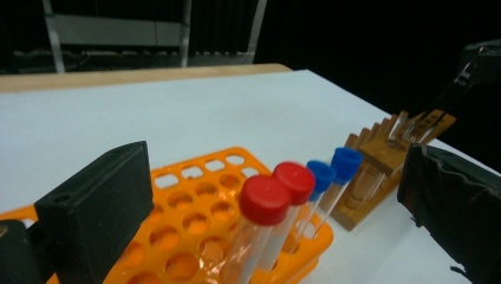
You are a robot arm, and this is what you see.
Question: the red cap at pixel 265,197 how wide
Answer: Around 0.7 in, I'd say.

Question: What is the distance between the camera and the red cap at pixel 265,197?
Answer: Roughly 4.0 in.

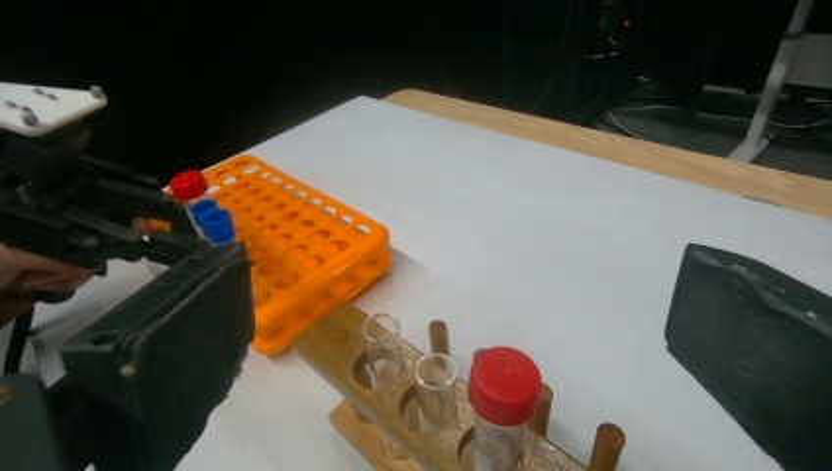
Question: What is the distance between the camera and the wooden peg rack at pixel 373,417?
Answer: Roughly 6.8 in.

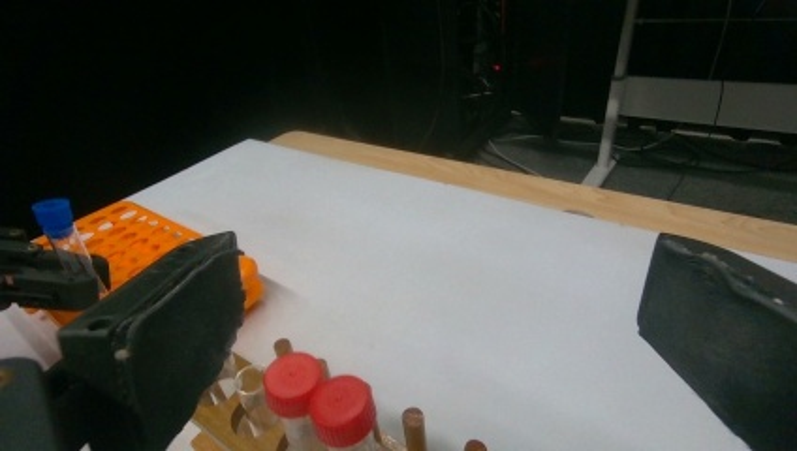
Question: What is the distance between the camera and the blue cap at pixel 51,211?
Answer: Roughly 8.9 in.

